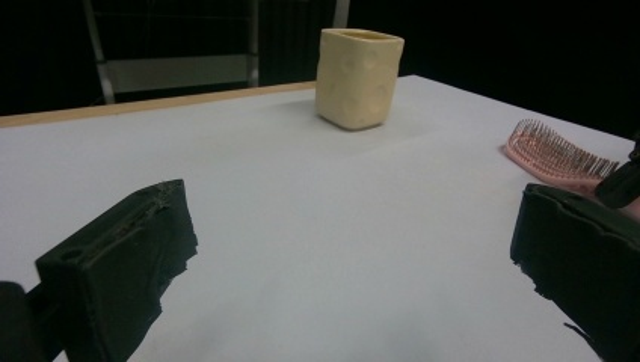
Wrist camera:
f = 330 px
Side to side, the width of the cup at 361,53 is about 9.9 centimeters.
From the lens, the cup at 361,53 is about 36.2 centimeters away.
